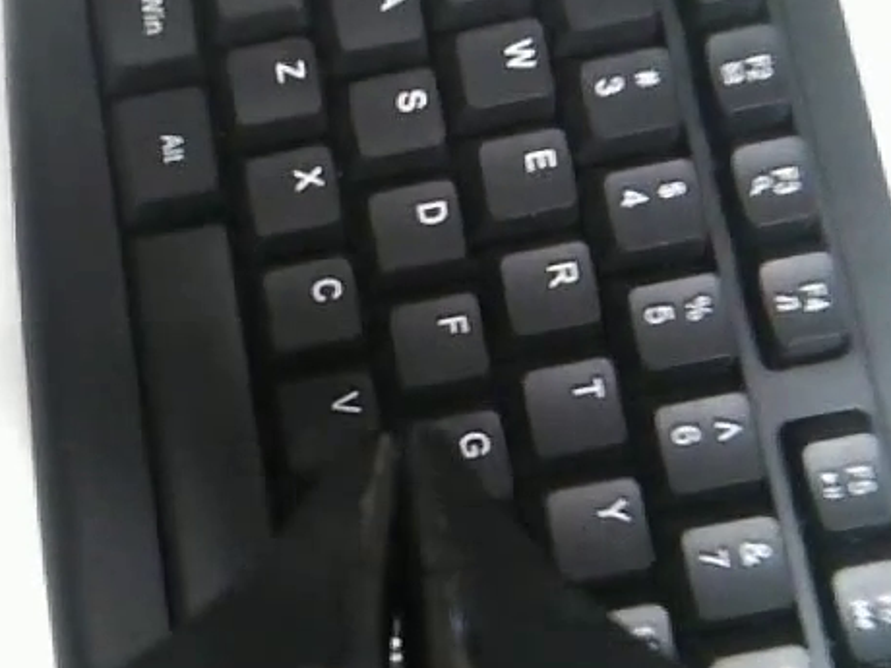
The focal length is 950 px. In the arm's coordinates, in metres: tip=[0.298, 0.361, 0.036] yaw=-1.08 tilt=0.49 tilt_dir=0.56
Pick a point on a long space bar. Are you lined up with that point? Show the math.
Long space bar: pixel (192, 359)
Where the gripper would land: (401, 524)
Offset right in the image ≈ -0.034 m
Offset up in the image ≈ 0.026 m
Image right, in the arm's axes = (cos(yaw), sin(yaw)) = (cos(-1.08), sin(-1.08)) = (0.471, -0.882)
Image up, in the arm's axes = (-sin(yaw), cos(yaw)) = (0.882, 0.471)
Move = offset right × image right + offset up × image up = -0.034 × (0.471, -0.882) + 0.026 × (0.882, 0.471) = (0.007, 0.042) m
Target = tip + move = (0.298, 0.361) + (0.007, 0.042) = (0.305, 0.403) m
Length of the move = √(0.007² + 0.042²) = 0.043 m
Lined up (within 0.02 m)? 0.043 ≥ 0.02, so no
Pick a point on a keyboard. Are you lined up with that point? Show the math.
Keyboard: pixel (481, 148)
Where the gripper would land: (401, 524)
Offset right in the image ≈ 0.013 m
Offset up in the image ≈ 0.060 m
Image right, in the arm's axes = (cos(yaw), sin(yaw)) = (cos(-1.08), sin(-1.08)) = (0.471, -0.882)
Image up, in the arm's axes = (-sin(yaw), cos(yaw)) = (0.882, 0.471)
Move = offset right × image right + offset up × image up = 0.013 × (0.471, -0.882) + 0.060 × (0.882, 0.471) = (0.059, 0.017) m
Target = tip + move = (0.298, 0.361) + (0.059, 0.017) = (0.357, 0.378) m
Length of the move = √(0.059² + 0.017²) = 0.061 m
Lined up (within 0.02 m)? 0.061 ≥ 0.02, so no
